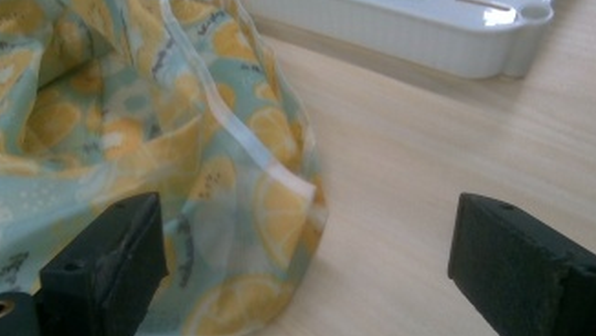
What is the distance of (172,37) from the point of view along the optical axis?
216 mm

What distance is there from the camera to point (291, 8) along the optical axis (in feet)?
0.934

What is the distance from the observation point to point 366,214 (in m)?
0.204

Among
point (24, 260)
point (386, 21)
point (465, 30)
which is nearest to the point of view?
point (24, 260)

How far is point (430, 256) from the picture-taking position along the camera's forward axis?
0.187 metres

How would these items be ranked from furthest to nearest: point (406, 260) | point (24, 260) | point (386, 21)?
point (386, 21) → point (406, 260) → point (24, 260)

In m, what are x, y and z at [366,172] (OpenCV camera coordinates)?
(0.037, 0.003, 0.218)

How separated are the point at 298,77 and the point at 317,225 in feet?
0.368

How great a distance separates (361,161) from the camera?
223 mm

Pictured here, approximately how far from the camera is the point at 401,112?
0.238 metres

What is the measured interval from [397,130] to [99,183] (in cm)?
15.8

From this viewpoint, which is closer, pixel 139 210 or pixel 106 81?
pixel 139 210

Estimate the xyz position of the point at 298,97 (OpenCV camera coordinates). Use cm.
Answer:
(0.0, -4.4, 25.2)

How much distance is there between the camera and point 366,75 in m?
0.259

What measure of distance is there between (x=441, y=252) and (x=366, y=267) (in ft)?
0.115

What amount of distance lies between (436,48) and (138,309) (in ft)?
0.712

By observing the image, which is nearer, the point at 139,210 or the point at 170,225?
the point at 139,210

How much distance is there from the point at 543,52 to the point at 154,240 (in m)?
0.251

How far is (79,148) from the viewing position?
0.871ft

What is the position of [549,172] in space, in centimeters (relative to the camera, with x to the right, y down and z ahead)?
(12.2, 0.2, 20.2)

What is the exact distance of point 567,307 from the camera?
68 mm

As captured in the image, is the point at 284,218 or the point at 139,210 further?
the point at 284,218

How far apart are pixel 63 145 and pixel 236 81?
14.6 cm
